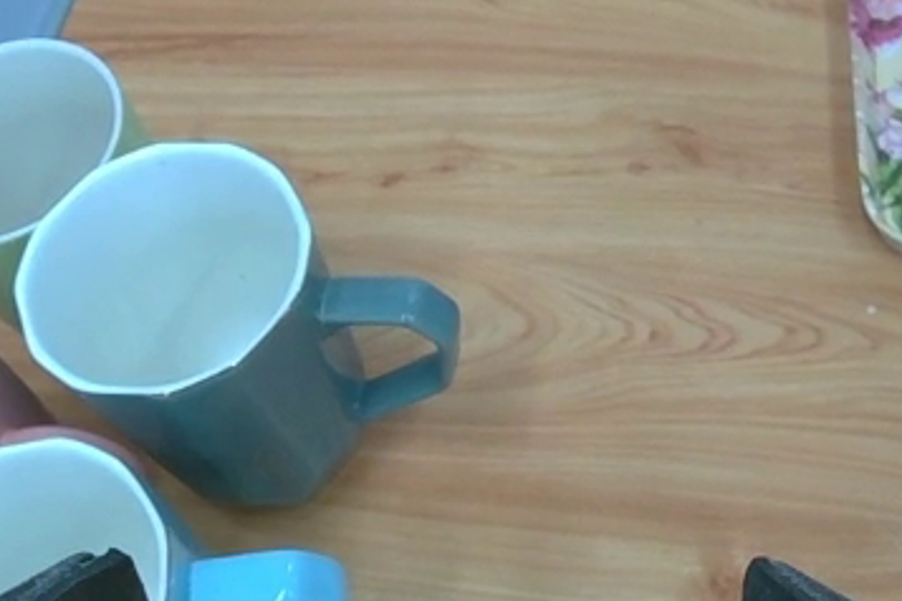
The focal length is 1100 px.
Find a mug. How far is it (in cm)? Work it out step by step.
Location: (188, 309)
Edge pixels: (63, 200), (363, 424)
Span in the image = sqrt((363 - 63)**2 + (424 - 200)**2) = 374 px
Real span ~ 11.1 cm
Distance from the camera = focal length * real span / span in the image = 1100 * 11.1 / 374 = 32.6 cm
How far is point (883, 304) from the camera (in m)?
0.375
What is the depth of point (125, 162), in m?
0.309
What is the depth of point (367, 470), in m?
0.383
